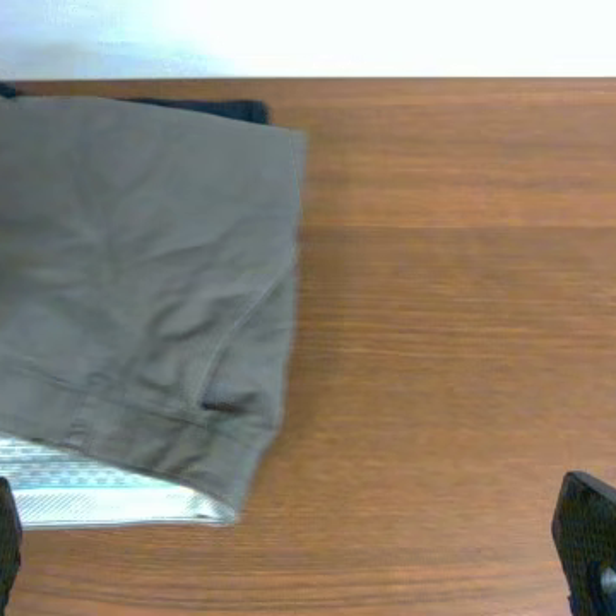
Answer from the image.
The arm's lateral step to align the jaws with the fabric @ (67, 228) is 138 mm left.
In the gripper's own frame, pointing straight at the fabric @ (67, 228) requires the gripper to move down.
